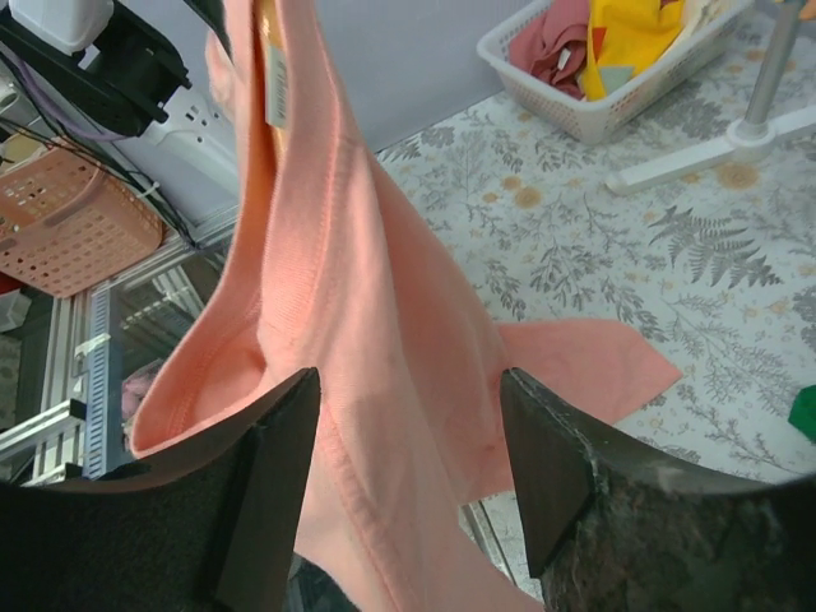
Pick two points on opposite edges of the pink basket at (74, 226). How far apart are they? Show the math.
Actual size: about 23.5 cm
Edge pixels: (35, 160), (99, 281)
Apparent size = sqrt((99 - 35)^2 + (281 - 160)^2) = 137 px
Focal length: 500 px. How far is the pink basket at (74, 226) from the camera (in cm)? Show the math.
Depth = focal length * actual size / apparent size = 500 * 23.5 / 137 = 85.8 cm
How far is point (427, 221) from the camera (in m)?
0.75
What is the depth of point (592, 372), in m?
0.56
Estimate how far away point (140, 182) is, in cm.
80.4
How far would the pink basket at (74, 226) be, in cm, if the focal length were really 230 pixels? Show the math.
Depth = focal length * actual size / apparent size = 230 * 23.5 / 137 = 39.5 cm
